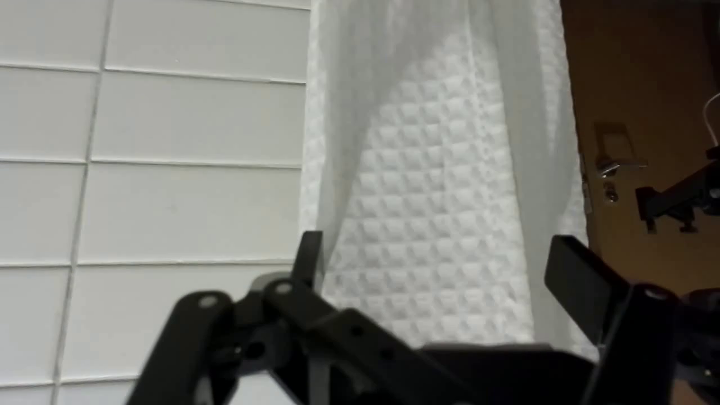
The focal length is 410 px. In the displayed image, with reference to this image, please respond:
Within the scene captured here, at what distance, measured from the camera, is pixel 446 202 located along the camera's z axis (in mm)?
195

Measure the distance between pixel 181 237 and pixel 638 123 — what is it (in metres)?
1.64

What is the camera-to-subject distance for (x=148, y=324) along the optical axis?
27.0cm

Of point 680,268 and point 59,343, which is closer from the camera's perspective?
point 59,343

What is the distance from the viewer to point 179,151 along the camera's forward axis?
0.30 metres

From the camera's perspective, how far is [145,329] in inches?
10.60

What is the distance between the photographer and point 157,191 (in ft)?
0.96

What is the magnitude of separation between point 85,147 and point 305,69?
0.562 feet

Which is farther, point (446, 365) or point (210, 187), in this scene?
point (210, 187)

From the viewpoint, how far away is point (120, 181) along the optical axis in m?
0.29

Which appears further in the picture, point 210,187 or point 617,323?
point 210,187

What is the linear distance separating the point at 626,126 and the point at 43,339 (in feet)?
5.50

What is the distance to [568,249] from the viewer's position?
0.15 meters

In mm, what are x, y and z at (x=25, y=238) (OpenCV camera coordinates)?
(-218, 24, 268)

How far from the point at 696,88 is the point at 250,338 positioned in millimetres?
1963

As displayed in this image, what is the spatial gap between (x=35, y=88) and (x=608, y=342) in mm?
368

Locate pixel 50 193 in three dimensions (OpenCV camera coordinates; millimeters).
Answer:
(-209, -6, 278)

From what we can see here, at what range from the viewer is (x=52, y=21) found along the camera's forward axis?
31.0cm

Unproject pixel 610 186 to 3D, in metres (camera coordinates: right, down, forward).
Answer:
(0.831, -0.054, 1.376)

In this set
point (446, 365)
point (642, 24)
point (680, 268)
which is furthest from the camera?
point (642, 24)

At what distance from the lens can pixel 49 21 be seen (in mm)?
309

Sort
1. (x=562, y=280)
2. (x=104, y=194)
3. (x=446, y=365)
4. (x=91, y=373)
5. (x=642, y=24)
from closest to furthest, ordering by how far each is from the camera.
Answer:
1. (x=446, y=365)
2. (x=562, y=280)
3. (x=91, y=373)
4. (x=104, y=194)
5. (x=642, y=24)

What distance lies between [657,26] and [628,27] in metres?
0.13
